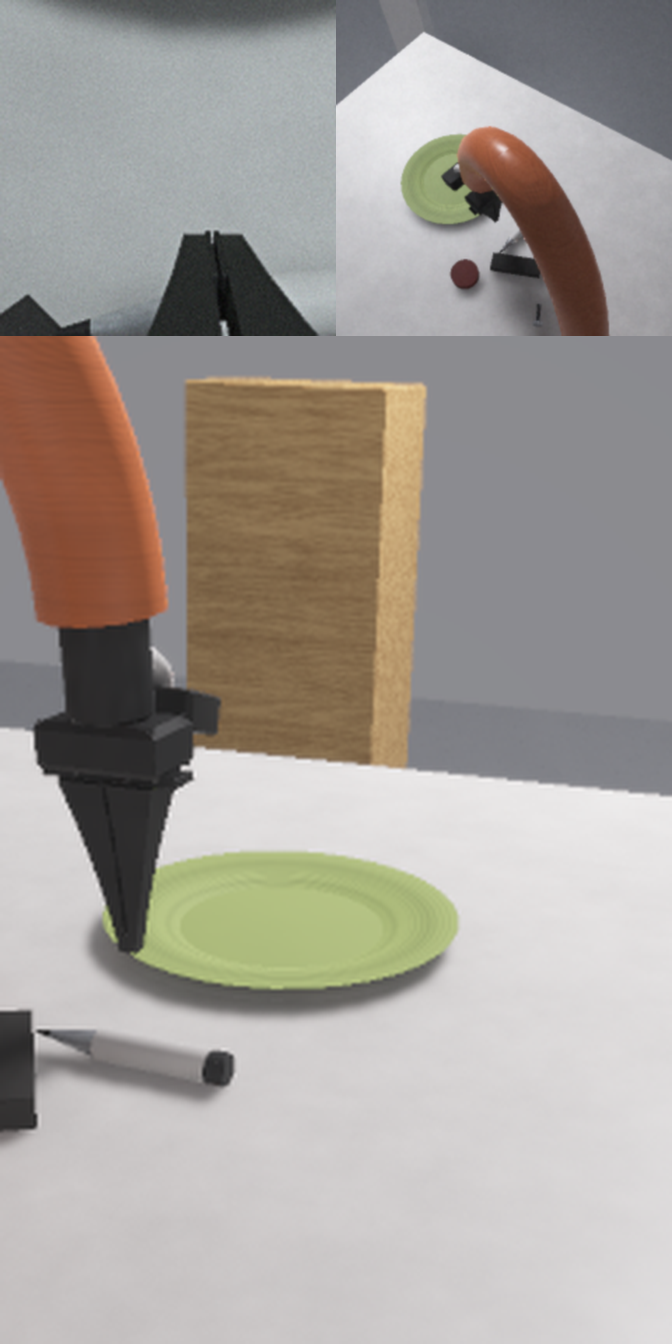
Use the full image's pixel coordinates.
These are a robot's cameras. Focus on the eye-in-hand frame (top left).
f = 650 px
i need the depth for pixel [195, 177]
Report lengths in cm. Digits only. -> 17.5
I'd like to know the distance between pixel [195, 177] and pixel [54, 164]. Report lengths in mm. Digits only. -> 37
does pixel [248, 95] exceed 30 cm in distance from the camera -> nope
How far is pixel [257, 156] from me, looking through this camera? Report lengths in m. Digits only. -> 0.174
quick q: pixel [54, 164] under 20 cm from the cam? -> yep
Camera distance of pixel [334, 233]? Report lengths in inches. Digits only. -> 7.3
